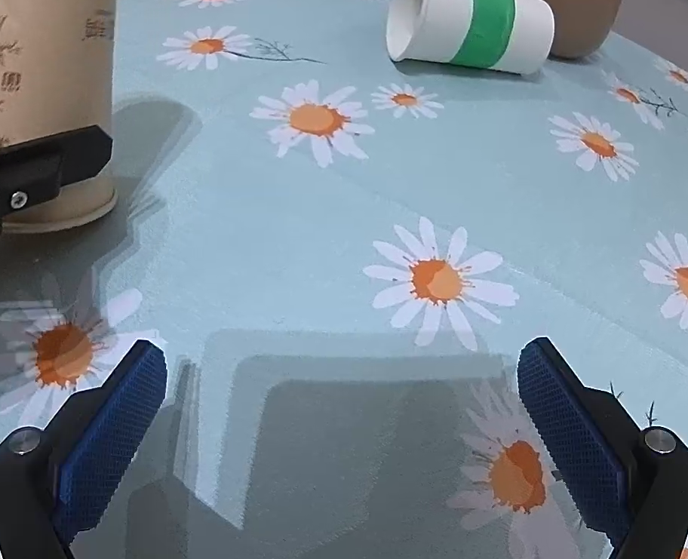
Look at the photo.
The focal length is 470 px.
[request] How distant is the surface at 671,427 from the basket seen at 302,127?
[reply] No basket in view
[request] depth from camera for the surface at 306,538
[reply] 112 mm
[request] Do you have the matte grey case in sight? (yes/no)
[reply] No
